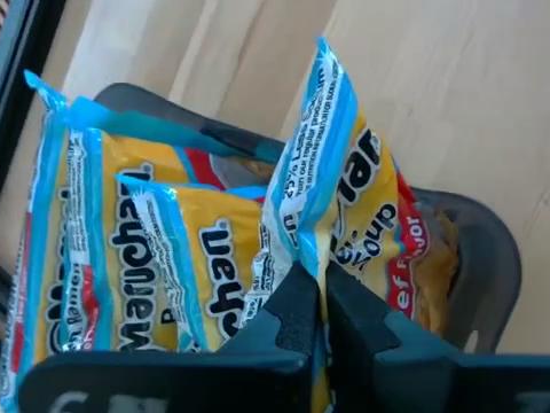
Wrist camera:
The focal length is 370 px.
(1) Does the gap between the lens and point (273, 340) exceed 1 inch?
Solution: yes
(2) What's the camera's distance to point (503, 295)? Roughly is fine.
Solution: I'd estimate 7 inches.
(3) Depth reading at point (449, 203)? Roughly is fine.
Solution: Roughly 7 inches from the viewpoint.
